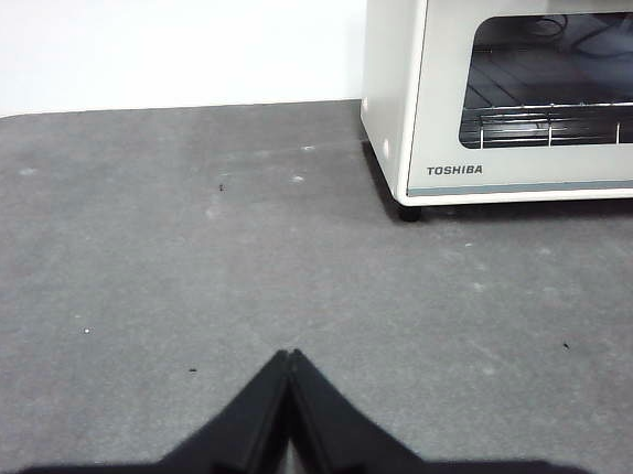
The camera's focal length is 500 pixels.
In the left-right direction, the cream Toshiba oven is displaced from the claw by 117 mm right.
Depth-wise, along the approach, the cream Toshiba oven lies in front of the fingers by 269 mm.
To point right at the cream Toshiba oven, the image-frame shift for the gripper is up.
